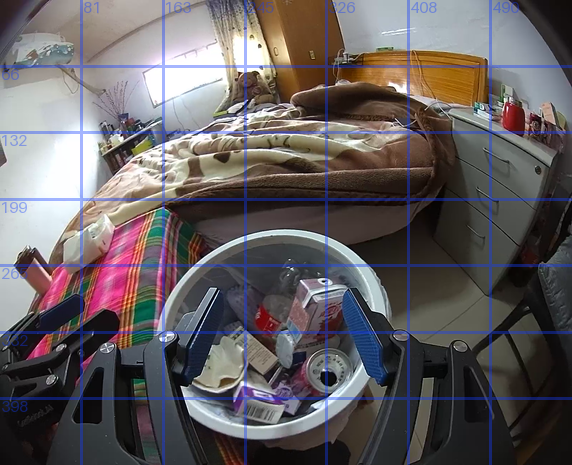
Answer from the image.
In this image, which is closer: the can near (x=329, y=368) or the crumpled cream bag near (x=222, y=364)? the can
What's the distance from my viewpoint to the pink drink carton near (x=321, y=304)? approximately 20.3 cm
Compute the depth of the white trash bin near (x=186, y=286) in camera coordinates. approximately 25.7 cm
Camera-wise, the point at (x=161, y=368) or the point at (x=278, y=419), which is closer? the point at (x=161, y=368)
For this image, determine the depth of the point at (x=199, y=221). approximately 50.5 cm
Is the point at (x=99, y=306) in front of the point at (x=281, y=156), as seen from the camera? yes
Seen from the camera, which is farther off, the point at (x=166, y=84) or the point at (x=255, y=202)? the point at (x=166, y=84)
